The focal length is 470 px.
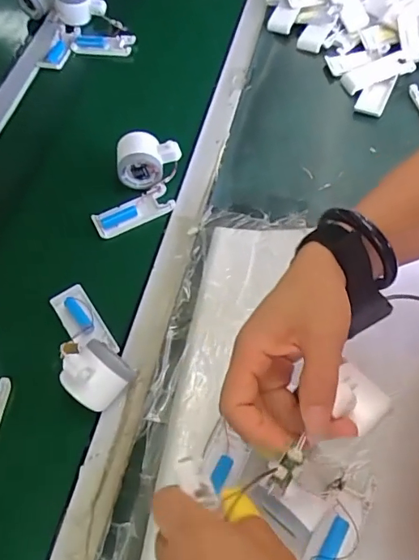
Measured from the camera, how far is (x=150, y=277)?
0.57 m

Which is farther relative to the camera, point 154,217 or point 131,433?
point 154,217

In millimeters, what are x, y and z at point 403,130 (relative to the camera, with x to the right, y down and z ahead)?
(277, -213, 673)

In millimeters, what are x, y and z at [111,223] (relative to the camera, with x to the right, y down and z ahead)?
(-127, -73, 613)

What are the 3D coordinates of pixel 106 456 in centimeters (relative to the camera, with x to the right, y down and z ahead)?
(-10.3, 17.7, 46.8)

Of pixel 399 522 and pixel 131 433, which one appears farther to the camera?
pixel 131 433

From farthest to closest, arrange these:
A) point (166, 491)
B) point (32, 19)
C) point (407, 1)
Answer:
1. point (32, 19)
2. point (407, 1)
3. point (166, 491)

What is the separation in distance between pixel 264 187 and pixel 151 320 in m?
0.23

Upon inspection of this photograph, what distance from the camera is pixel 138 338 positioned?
53.6 cm

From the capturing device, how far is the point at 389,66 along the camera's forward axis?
28.18 inches

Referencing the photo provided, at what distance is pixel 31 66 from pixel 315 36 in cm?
46.0

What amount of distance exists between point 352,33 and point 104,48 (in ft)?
1.33

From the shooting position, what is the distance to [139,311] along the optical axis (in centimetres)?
55.2

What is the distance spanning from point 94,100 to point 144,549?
0.75m

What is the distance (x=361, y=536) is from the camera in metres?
0.41

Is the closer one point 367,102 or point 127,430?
point 127,430

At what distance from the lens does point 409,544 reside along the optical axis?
1.336ft

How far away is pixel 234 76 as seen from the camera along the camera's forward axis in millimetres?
743

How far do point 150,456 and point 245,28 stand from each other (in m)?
0.68

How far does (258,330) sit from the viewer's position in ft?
0.94

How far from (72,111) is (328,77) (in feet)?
1.50

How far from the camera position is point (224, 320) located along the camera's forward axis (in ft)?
1.72

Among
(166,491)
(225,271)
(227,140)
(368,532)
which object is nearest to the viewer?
(166,491)
